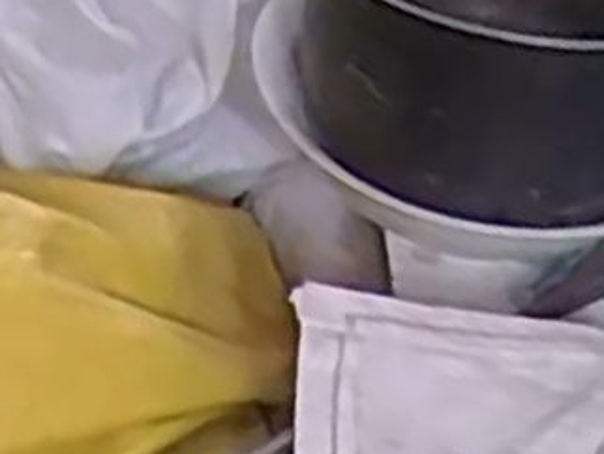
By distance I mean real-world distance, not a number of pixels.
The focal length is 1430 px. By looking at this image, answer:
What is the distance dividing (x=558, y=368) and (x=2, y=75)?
247 millimetres

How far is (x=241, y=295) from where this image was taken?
60.4cm

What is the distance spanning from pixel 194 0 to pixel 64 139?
0.08 metres

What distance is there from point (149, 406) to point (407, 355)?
0.316 ft

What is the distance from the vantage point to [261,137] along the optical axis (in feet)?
2.12

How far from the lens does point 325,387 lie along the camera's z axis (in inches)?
18.74

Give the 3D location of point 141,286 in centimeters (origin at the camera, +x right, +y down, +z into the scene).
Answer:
(-5.9, 2.2, 54.1)

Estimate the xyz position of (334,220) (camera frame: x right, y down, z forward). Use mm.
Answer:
(14, -3, 625)

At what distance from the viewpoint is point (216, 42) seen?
0.60m

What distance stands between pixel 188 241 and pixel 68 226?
0.06m

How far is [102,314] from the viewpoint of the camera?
51.8cm

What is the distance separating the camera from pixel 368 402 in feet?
1.56

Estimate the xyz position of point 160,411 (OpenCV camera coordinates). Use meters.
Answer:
(-0.050, 0.066, 0.519)

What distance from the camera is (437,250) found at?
0.54 meters

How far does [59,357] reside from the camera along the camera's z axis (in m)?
0.51

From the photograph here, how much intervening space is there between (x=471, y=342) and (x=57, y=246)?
0.490ft

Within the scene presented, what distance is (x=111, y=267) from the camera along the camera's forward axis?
1.750 ft
